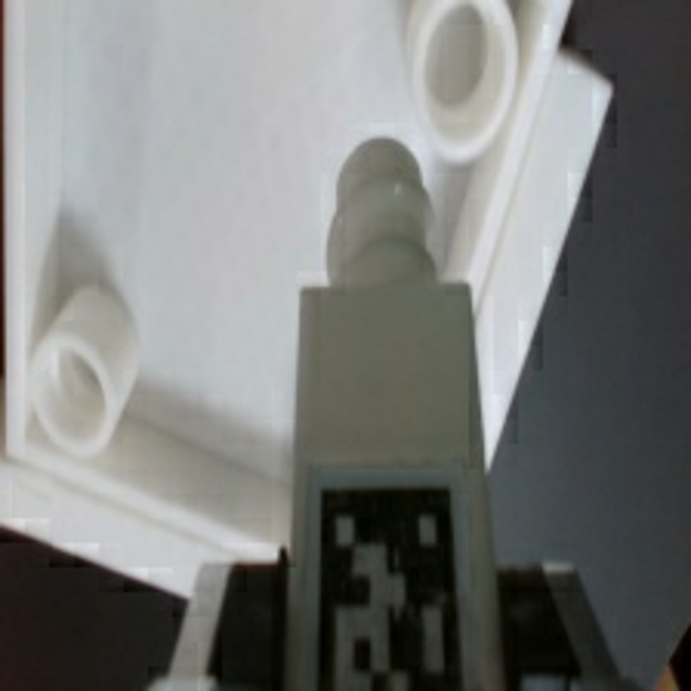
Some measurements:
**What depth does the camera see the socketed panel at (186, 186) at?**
194 millimetres

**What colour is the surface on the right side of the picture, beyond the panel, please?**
It is dark grey.

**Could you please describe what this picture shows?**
A pale piece with a ridged, rounded tip and a black-and-white square-patterned tag is held over a white panel that has raised edges and hollow round sockets, against a dark surface.

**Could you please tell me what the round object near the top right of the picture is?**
A hollow white socket

